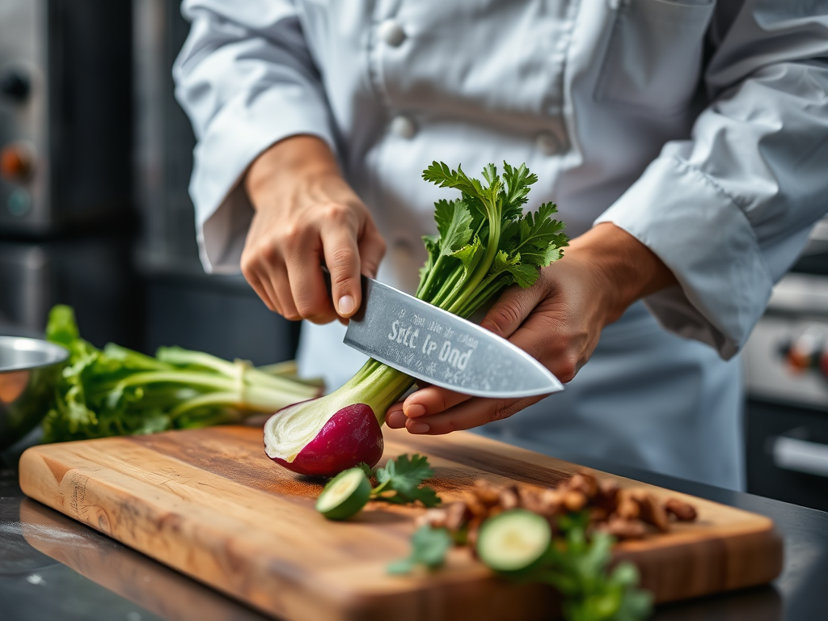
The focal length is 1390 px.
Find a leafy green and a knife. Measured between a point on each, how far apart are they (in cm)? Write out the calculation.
Leafy green: at (463, 266), depth ~ 94.7 cm
Knife: at (443, 347), depth ~ 91.3 cm
Difference in the image plane ~ 5.6 cm
Depth difference = 94.7 - 91.3 = 3.4 cm
Distance = sqrt(difference in the image plane**2 + depth difference**2) = sqrt(5.6**2 + 3.4**2) = 6.6 cm
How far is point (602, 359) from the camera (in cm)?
121.7
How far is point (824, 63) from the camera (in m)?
1.088
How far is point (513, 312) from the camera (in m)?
0.923
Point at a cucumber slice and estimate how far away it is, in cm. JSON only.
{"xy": [513, 541], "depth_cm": 74.8}
